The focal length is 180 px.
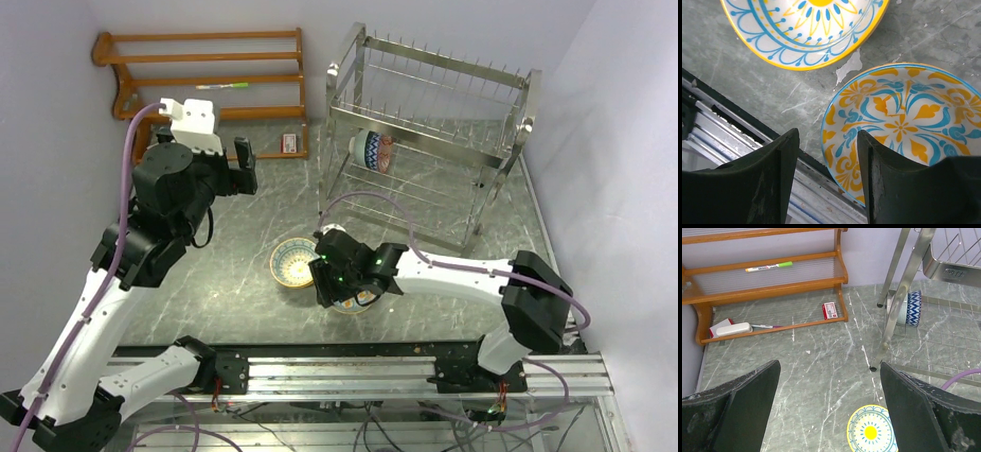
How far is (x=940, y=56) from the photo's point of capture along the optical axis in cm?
16.2

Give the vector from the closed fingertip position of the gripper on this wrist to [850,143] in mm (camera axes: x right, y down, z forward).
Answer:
(18, 14, 23)

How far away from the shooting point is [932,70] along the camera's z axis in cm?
10.9

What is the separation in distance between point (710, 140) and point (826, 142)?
8.86 inches

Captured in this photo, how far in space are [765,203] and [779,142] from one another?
39mm

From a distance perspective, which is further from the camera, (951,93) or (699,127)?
(699,127)

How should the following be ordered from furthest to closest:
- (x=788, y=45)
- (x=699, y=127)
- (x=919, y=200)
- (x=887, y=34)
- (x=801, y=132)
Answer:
1. (x=699, y=127)
2. (x=801, y=132)
3. (x=887, y=34)
4. (x=788, y=45)
5. (x=919, y=200)

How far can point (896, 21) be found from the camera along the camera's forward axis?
161mm

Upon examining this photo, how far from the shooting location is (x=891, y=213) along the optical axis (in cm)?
6.8

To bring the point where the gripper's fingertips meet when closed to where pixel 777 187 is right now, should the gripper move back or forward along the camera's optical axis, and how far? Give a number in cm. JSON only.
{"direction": "back", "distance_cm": 5.8}

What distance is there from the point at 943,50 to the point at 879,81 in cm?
7.6

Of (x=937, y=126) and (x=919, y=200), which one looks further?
(x=937, y=126)

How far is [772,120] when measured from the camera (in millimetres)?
236

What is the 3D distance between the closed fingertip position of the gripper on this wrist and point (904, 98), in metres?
0.070

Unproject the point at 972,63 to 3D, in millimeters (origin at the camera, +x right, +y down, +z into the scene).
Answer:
(119, -41, 158)

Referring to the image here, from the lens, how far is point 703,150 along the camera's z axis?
290mm

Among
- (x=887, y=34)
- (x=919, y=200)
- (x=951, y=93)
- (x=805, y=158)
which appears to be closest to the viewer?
(x=919, y=200)

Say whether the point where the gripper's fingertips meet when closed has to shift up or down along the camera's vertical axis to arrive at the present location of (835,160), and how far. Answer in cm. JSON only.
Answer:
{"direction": "down", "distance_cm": 2.6}

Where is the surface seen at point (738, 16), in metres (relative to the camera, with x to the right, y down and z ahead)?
(-0.072, -0.070, 0.135)

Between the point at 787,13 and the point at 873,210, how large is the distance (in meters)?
0.162

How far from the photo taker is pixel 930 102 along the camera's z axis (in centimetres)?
15.2

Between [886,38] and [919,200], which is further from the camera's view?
[886,38]

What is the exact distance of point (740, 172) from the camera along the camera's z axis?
0.201ft

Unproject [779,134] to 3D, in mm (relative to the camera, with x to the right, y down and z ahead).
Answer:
(-72, 31, 241)

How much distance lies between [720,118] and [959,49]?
29.6 centimetres

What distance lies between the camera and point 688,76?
25.9cm

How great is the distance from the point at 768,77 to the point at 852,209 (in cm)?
20.9
